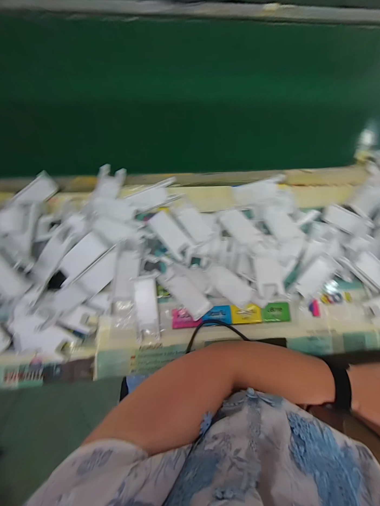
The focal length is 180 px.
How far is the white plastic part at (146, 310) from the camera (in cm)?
30.7
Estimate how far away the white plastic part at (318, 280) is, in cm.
33.0
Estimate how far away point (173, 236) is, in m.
0.320
